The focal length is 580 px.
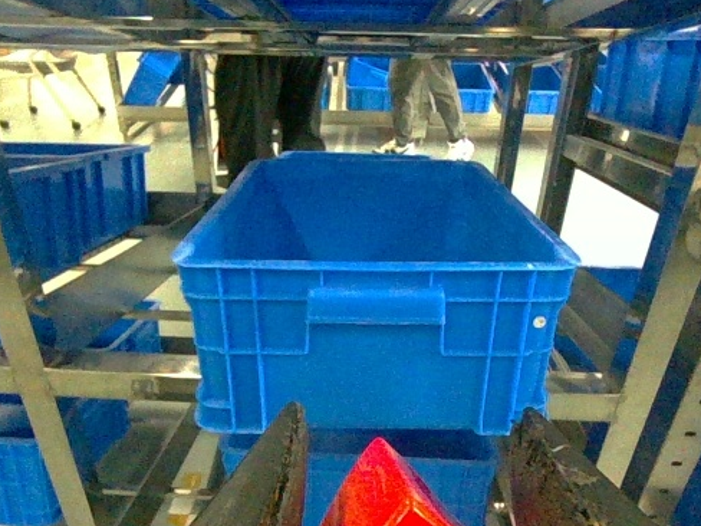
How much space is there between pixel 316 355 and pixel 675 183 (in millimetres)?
358

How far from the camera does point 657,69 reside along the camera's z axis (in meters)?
0.973

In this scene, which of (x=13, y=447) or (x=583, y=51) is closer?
(x=13, y=447)

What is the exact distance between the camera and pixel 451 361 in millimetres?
478

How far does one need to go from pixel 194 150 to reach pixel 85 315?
59.7 centimetres

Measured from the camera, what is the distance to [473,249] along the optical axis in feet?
2.651

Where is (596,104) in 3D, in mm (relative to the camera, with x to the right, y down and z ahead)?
(478, -308, 1146)

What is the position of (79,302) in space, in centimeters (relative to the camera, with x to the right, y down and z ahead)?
(-33.5, 5.0, 70.9)

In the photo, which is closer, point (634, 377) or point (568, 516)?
point (568, 516)

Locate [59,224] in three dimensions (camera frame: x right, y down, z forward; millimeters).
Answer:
(-448, -57, 890)

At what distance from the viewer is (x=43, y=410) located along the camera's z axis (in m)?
0.638

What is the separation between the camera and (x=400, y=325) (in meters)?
0.462

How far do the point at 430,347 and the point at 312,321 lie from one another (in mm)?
102

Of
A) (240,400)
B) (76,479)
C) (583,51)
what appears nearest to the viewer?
(240,400)

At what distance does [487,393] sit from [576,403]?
16.1 cm

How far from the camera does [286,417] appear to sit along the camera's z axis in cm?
8.5

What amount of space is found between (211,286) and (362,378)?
145mm

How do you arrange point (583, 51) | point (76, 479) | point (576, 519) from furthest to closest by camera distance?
1. point (583, 51)
2. point (76, 479)
3. point (576, 519)

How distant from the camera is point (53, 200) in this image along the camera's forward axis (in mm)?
864

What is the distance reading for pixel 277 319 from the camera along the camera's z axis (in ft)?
1.487

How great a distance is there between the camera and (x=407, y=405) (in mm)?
492

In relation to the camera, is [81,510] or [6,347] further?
[81,510]

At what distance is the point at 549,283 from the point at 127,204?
3.198ft
